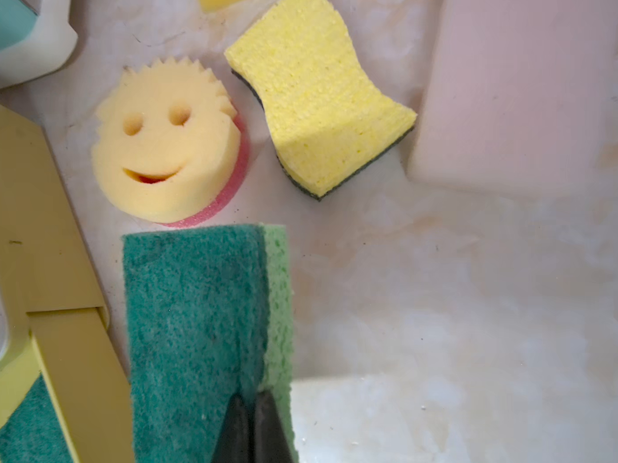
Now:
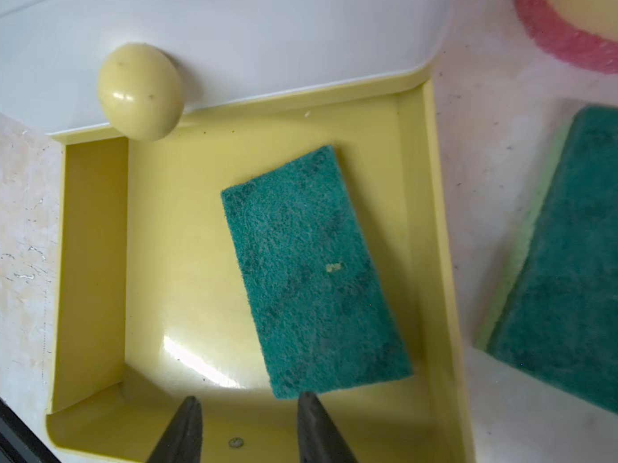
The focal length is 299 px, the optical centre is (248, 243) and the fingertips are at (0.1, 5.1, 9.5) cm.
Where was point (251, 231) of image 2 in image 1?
out of view
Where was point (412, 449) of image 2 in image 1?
out of view
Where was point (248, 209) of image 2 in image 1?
[13, 445]
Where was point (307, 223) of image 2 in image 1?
[50, 437]
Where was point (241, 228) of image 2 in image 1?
out of view
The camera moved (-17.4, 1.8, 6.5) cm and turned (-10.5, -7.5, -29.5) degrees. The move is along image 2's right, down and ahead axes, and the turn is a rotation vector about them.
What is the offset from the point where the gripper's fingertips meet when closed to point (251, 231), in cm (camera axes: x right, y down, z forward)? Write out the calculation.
Match in image 1: out of view, so can't triangulate
Depth by eye ≈ 17.3 cm
Right of the camera = (x − centre x) × depth / focal length = (251 − 248) × 17.3 / 299 = 0.2 cm
Down from the camera = (y − centre y) × depth / focal length = (231 − 243) × 17.3 / 299 = -0.7 cm
From the fingertips = (right, down, depth) − fingertips = (0.2, -0.7, 17.3) − (0.1, 5.1, 9.5) = (0.1, -5.8, 7.8) cm
Between the fingers? no
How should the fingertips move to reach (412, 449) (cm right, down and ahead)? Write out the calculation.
Match in image 1: out of view, so can't triangulate
Depth by eye ≈ 14.9 cm
Right of the camera ≈ 8.2 cm
Down from the camera ≈ 9.6 cm
From the fingertips = (right, down, depth) − fingertips = (8.2, 9.6, 14.9) − (0.1, 5.1, 9.5) = (8.1, 4.5, 5.4) cm
Between the fingers? no
